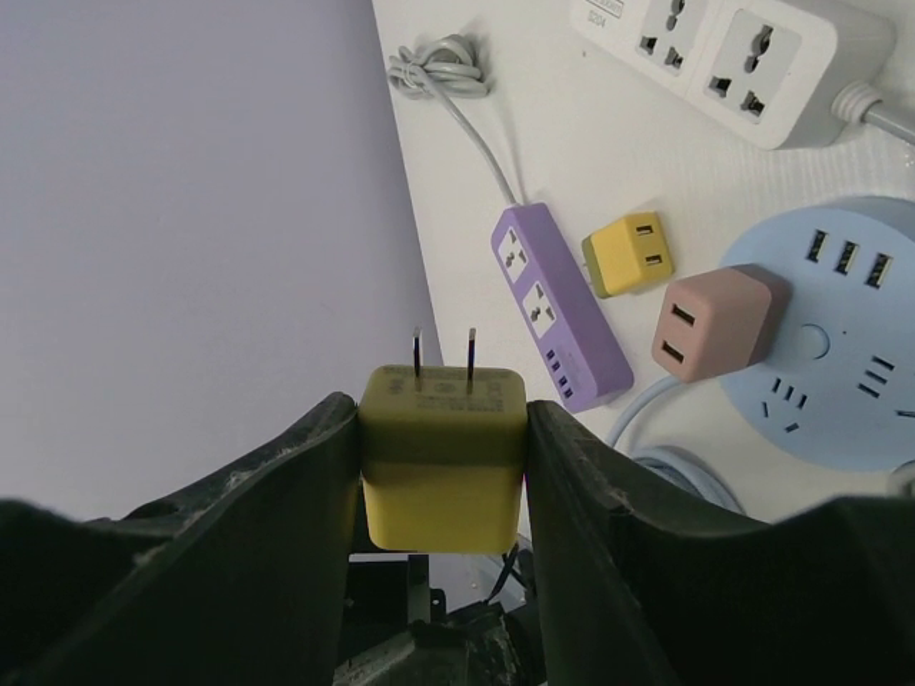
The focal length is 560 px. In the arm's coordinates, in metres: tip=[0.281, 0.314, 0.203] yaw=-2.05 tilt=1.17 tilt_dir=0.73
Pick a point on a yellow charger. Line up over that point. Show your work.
Yellow charger: pixel (443, 429)
Going straight down, the gripper lands at: (845, 297)
Gap right in the picture ≈ 0.016 m, after correcting for the viewing angle (in raw pixels, the point is left of the landing spot)
Gap up in the picture ≈ 0.007 m, after correcting for the viewing angle (in raw pixels, the point is below the landing spot)
Picture right, in the arm's axes = (cos(yaw), sin(yaw)) = (cos(-2.05), sin(-2.05)) = (-0.461, -0.887)
Picture up, in the arm's axes = (-sin(yaw), cos(yaw)) = (0.887, -0.461)
Move = gap right × picture right + gap up × picture up = 0.016 × (-0.461, -0.887) + 0.007 × (0.887, -0.461) = (-0.001, -0.017) m
New position = tip + move = (0.281, 0.314) + (-0.001, -0.017) = (0.280, 0.297) m
Length of the move = √((-0.001)² + (-0.017)²) = 0.017 m
Lined up before moving (within 0.02 m)? 0.017 < 0.02, so yes
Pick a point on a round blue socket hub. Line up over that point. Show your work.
Round blue socket hub: pixel (831, 396)
Going straight down, the gripper lands at: (845, 297)
Gap right in the picture ≈ 0.010 m, after correcting for the viewing angle (in raw pixels, the point is left of the landing spot)
Gap up in the picture ≈ -0.040 m
Picture right, in the arm's axes = (cos(yaw), sin(yaw)) = (cos(-2.05), sin(-2.05)) = (-0.461, -0.887)
Picture up, in the arm's axes = (-sin(yaw), cos(yaw)) = (0.887, -0.461)
Move = gap right × picture right + gap up × picture up = 0.010 × (-0.461, -0.887) + (-0.040) × (0.887, -0.461) = (-0.040, 0.010) m
New position = tip + move = (0.281, 0.314) + (-0.040, 0.010) = (0.241, 0.324) m
Length of the move = √((-0.040)² + 0.010²) = 0.041 m
Lined up before moving (within 0.02 m)? 0.041 ≥ 0.02, so no
